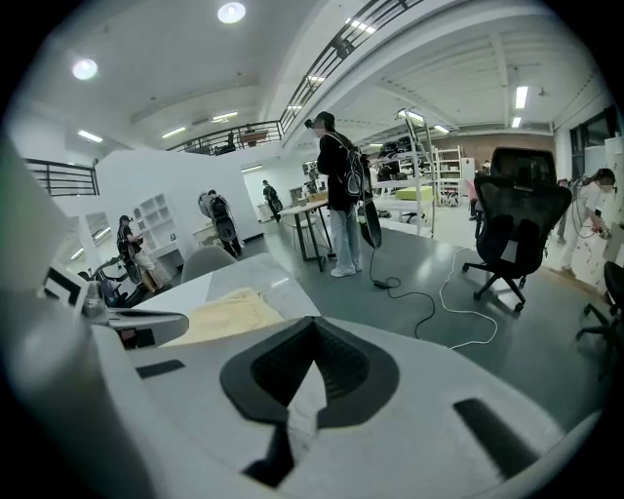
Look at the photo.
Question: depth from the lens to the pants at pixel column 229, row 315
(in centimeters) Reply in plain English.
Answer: Looking through the camera, the pants at pixel column 229, row 315 is about 27.7 cm away.

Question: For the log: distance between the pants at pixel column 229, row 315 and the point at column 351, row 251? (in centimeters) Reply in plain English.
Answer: Taking depth into account, the pants at pixel column 229, row 315 and the point at column 351, row 251 are 137.5 cm apart.

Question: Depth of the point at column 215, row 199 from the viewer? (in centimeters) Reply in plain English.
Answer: From the lens, the point at column 215, row 199 is about 226.5 cm away.

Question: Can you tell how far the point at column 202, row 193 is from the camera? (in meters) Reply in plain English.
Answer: Relative to the camera, the point at column 202, row 193 sits at a depth of 2.956 m.

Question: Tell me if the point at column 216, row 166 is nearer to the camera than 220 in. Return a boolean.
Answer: true

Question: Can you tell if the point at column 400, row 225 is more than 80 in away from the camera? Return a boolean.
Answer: true

